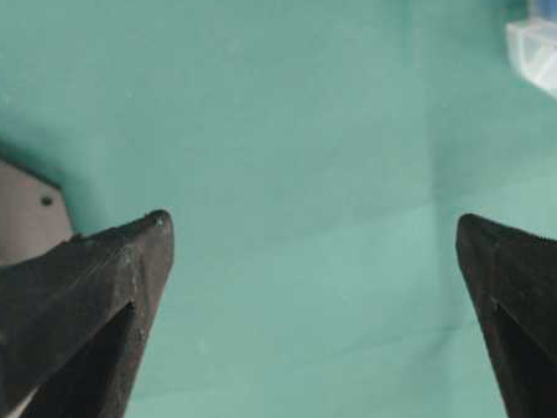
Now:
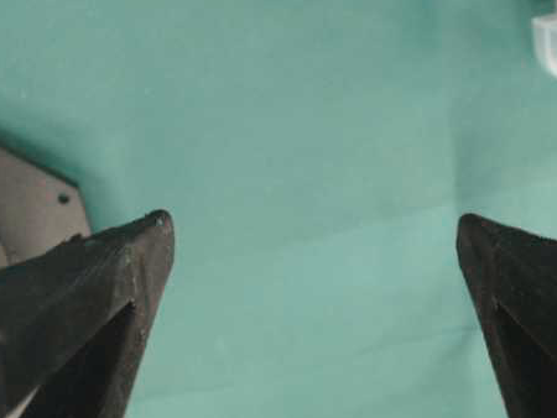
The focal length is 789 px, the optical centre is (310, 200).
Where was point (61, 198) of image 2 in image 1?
[44, 200]
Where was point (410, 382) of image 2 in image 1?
[389, 382]
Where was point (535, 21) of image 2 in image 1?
[509, 27]
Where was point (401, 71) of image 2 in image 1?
[379, 75]
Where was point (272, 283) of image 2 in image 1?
[253, 285]
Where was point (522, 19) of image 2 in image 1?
[497, 25]
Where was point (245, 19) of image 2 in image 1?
[226, 24]
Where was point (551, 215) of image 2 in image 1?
[526, 217]
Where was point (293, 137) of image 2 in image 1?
[274, 140]
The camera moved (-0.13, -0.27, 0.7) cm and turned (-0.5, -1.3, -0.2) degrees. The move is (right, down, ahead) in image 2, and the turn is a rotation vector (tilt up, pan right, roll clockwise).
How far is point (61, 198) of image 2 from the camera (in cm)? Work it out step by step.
Same point in image 1: (44, 200)
Lens distortion: small
Without the rotation = (44, 200) rotated by (0.5, 1.3, 0.2) degrees = (64, 192)
Parallax in y = 192 - 198 = -6 px, too small to triangulate
Depth by eye: about 37.1 cm
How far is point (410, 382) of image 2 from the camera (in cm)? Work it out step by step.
Same point in image 1: (389, 382)
Lens distortion: small
Without the rotation = (389, 382) rotated by (0.5, 1.3, 0.2) degrees = (406, 376)
Parallax in y = 376 - 382 = -6 px, too small to triangulate
Depth by eye: about 46.7 cm
